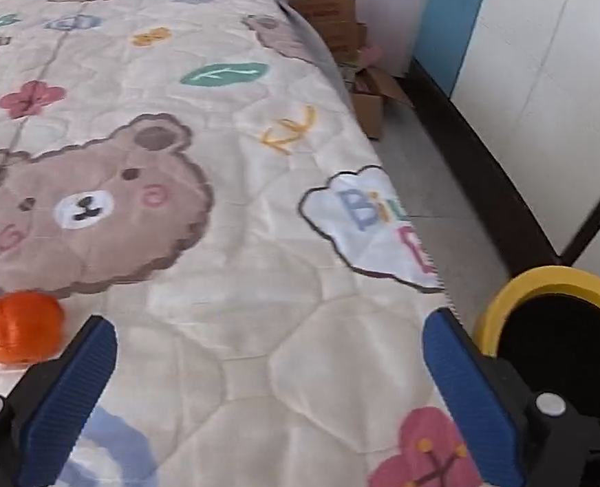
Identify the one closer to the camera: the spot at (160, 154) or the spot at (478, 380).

the spot at (478, 380)

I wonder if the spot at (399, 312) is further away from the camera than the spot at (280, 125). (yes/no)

no

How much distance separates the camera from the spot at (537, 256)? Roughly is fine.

99 centimeters

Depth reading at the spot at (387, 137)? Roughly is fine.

150 centimeters

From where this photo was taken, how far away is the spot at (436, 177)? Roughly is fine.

138 centimeters

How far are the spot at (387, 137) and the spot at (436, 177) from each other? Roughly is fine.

25 centimeters

